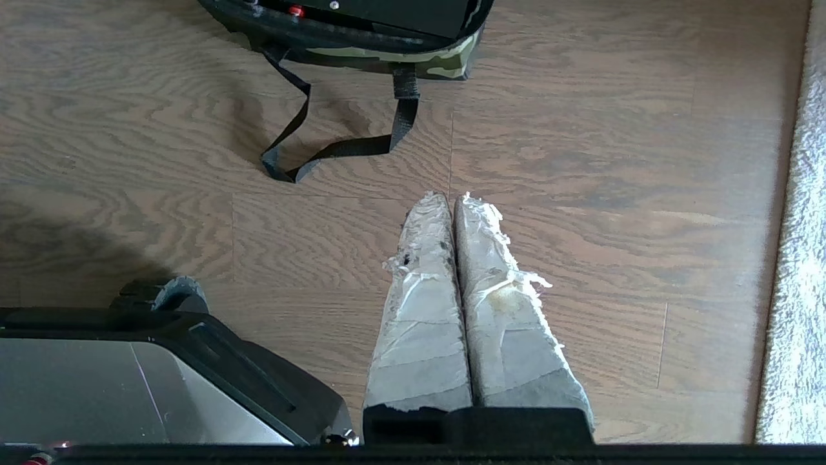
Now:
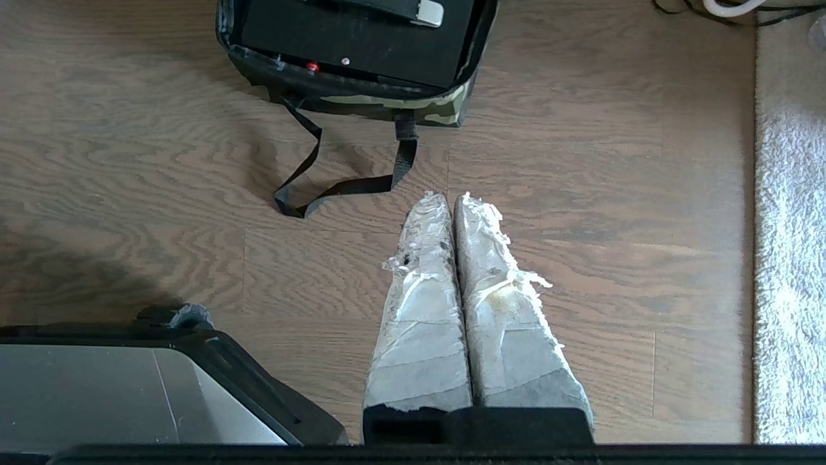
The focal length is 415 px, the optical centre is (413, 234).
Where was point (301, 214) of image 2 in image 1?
[291, 178]
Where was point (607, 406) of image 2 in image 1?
[612, 377]
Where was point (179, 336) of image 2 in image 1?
[162, 323]
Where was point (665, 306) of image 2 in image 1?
[680, 277]
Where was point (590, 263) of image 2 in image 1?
[604, 232]
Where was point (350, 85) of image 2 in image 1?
[340, 35]
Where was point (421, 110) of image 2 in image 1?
[422, 63]
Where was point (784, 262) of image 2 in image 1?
[813, 232]
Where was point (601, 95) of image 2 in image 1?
[627, 43]
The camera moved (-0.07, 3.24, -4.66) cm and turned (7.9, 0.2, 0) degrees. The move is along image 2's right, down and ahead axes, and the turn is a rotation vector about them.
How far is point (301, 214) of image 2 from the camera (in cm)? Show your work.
Same point in image 1: (291, 178)
Lens distortion: small
Corrected for the turn = (291, 178) rotated by (-7.9, -0.2, 0) degrees = (291, 236)
Disparity in y = 236 - 214 = 22 px
Pixels from centre = 236 - 234 = 2 px
Depth = (focal length × move down - pixels from centre × move ahead) / disparity = (415 × 3.24 - 2 × (-4.66)) / 22 = (1344.6 - (-9.32)) / 22 = 1353.92 / 22 = 61.5 cm
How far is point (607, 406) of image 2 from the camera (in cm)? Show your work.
Same point in image 1: (612, 377)
Lens distortion: small
Corrected for the turn = (612, 377) rotated by (-7.9, -0.2, 0) degrees = (622, 444)
Disparity in y = 444 - 406 = 38 px
Pixels from centre = 444 - 234 = 210 px
Depth = (focal length × move down - pixels from centre × move ahead) / disparity = (415 × 3.24 - 210 × (-4.66)) / 38 = (1344.6 - (-978.6)) / 38 = 2323.2 / 38 = 61.1 cm
